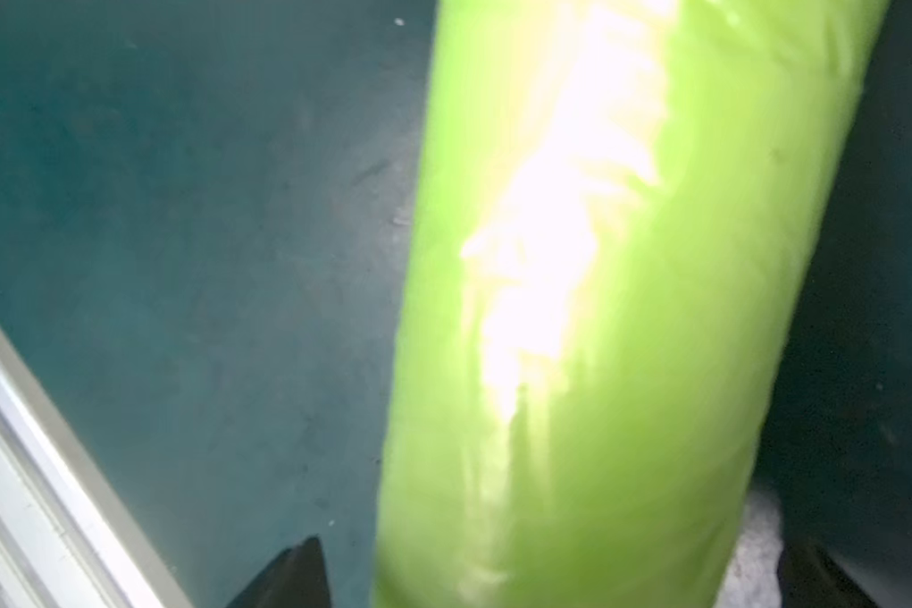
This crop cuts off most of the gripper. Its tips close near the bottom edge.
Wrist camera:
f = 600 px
by how far is the roll at 630,237 above or below the gripper axis in the wrist cam image
Answer in a sentence. In the eye-in-hand camera, the up/down gap between the gripper's aim and the roll at 630,237 is 6.0 centimeters up.
How far laterally do the gripper fingers have to travel to be aligned with the roll at 630,237? Answer in a sentence. The arm's lateral step to align the jaws with the roll at 630,237 is 0.5 centimeters to the right.
